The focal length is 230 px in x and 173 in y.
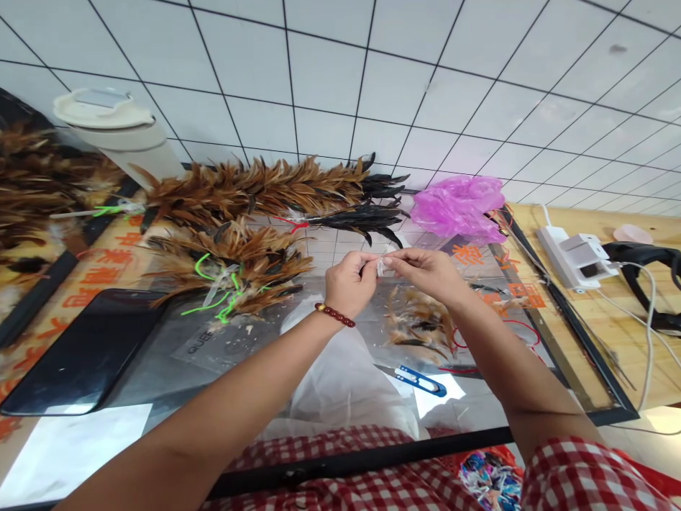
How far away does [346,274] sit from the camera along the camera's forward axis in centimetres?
27.9

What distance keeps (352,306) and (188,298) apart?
0.731ft

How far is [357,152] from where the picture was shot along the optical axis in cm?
45.6

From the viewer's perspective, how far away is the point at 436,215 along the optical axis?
0.430 metres

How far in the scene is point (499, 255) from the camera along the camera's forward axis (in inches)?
18.43

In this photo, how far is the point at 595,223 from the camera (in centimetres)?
58.3

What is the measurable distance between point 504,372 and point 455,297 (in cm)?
13.1

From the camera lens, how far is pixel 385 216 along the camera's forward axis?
1.351 ft

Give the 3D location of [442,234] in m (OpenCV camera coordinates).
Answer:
(0.208, -0.057, 0.436)

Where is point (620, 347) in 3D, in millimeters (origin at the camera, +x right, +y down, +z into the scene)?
(533, 233, 350)

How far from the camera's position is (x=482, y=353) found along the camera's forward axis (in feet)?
0.826

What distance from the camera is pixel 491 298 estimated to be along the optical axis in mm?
373

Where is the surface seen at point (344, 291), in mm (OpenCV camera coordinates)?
(6, 58, 279)

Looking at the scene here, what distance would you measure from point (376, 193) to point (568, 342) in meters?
0.514

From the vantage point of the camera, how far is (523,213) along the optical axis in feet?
1.918
